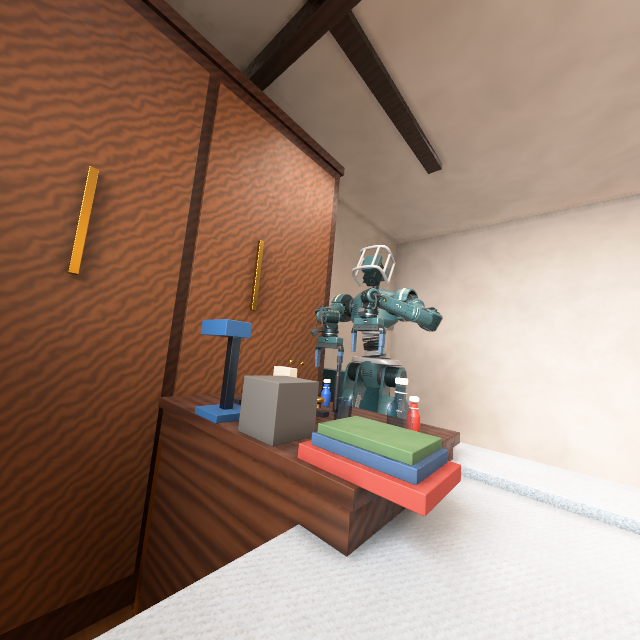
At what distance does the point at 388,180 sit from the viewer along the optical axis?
8.892ft

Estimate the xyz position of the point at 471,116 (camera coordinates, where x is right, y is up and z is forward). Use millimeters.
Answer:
(1060, 1424, 1936)

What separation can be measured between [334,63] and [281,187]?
2.834 ft

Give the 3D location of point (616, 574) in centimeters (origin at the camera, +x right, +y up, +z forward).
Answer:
(50.8, -43.6, 47.4)

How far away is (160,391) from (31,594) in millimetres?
631

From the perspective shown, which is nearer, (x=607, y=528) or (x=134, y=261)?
(x=607, y=528)

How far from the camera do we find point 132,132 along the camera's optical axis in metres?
1.015

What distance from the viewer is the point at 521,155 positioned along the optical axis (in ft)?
7.371

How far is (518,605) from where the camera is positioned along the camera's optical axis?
0.394m

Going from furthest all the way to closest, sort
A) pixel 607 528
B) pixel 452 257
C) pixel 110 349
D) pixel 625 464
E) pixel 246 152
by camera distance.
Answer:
1. pixel 452 257
2. pixel 625 464
3. pixel 246 152
4. pixel 110 349
5. pixel 607 528

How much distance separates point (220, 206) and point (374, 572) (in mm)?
1356

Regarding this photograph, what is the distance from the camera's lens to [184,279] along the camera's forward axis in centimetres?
116.8

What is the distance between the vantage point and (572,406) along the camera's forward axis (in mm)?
2668

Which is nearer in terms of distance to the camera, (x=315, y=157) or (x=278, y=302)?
(x=278, y=302)

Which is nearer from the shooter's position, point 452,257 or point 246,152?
point 246,152

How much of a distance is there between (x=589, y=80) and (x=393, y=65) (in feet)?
3.797

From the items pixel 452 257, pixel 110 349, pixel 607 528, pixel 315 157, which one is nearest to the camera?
pixel 607 528

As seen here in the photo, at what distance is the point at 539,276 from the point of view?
2985 mm

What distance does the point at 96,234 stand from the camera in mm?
934

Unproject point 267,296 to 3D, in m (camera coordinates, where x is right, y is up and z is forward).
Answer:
(-0.278, 0.125, 1.466)

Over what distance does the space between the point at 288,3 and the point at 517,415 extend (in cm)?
377.8

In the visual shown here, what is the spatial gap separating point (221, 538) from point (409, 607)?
50.5 cm

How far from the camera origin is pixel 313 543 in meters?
0.484
